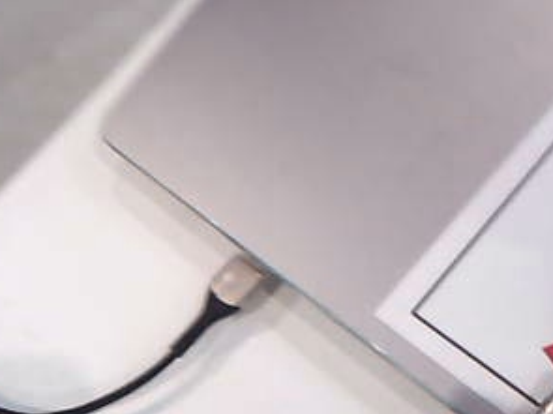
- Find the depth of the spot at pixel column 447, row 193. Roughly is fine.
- approximately 0.26 m
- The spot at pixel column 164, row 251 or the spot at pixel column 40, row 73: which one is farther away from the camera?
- the spot at pixel column 40, row 73
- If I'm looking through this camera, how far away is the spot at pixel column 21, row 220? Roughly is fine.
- approximately 0.33 m
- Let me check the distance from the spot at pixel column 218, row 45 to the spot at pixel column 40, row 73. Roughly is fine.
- approximately 1.05 m
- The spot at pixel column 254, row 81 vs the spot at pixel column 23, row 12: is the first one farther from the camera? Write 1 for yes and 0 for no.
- 0
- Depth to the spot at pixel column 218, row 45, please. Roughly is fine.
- approximately 0.31 m
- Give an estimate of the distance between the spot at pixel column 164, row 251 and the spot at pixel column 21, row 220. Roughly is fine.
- approximately 0.07 m
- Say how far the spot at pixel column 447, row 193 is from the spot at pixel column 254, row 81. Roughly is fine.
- approximately 0.08 m
